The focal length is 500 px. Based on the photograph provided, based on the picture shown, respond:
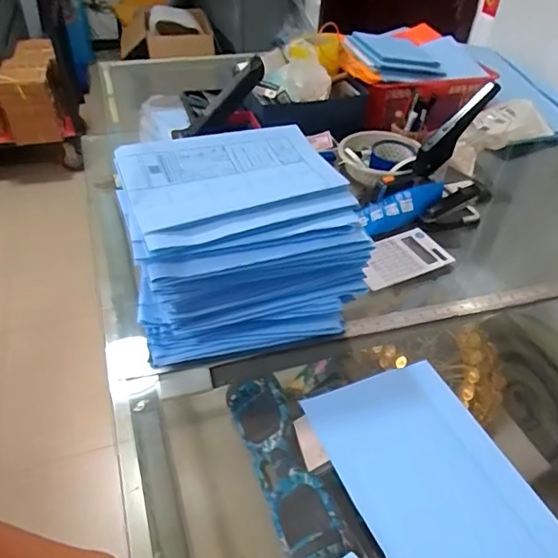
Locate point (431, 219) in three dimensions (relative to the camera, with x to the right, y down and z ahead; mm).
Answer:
(306, -119, 1005)

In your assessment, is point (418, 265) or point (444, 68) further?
point (444, 68)

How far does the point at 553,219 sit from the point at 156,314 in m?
1.31

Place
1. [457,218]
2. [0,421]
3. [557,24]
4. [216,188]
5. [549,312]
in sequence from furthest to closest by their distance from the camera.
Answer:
[0,421]
[549,312]
[557,24]
[457,218]
[216,188]

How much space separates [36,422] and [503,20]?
7.323ft

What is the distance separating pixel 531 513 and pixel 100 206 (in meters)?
0.89

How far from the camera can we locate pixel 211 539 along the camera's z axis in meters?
1.59

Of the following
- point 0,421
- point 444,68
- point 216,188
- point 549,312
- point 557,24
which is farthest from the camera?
point 0,421

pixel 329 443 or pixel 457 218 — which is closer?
pixel 329 443

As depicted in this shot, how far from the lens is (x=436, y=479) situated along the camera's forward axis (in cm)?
67.8

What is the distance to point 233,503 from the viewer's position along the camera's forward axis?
5.381 feet

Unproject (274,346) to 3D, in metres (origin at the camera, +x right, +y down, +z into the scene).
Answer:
(-0.006, 0.103, 0.770)

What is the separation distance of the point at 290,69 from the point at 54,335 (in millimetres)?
1514

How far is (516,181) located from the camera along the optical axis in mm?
1506

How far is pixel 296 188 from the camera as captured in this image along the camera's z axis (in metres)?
0.69

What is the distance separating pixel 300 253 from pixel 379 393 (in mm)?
225

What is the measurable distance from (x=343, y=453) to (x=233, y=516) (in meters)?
1.09

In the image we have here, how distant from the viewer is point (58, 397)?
2.01 metres

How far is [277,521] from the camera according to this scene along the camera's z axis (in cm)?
142.3

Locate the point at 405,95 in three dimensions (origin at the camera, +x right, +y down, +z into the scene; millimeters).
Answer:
(315, -458, 1249)

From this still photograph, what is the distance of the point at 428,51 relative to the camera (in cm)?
136.6

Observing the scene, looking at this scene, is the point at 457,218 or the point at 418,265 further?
the point at 457,218

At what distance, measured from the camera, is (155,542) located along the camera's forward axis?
557 mm
